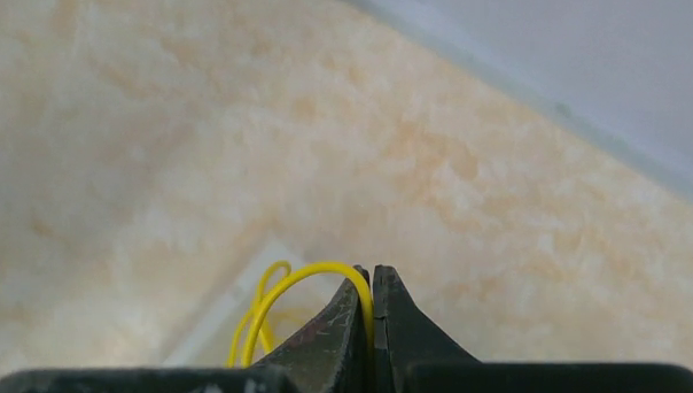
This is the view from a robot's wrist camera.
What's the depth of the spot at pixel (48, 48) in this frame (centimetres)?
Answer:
~43.8 centimetres
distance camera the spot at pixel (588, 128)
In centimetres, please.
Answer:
~41.4 centimetres
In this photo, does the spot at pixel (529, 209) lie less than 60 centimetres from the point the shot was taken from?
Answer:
yes
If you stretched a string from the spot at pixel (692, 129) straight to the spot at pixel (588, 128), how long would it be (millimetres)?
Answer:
~79 millimetres
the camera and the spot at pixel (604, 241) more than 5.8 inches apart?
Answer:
yes
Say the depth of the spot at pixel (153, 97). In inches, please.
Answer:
~16.5 inches
